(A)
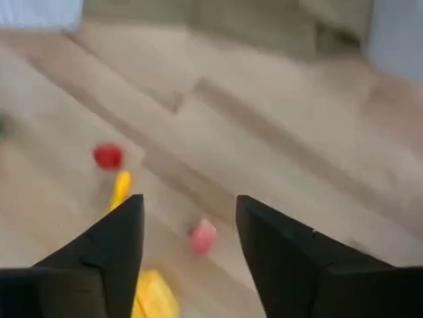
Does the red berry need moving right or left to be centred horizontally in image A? Right.
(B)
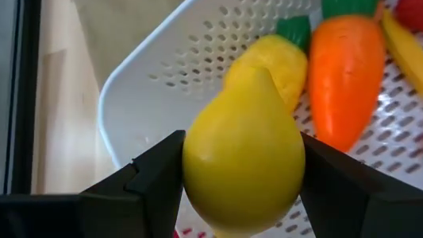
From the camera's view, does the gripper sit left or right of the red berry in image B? Left.
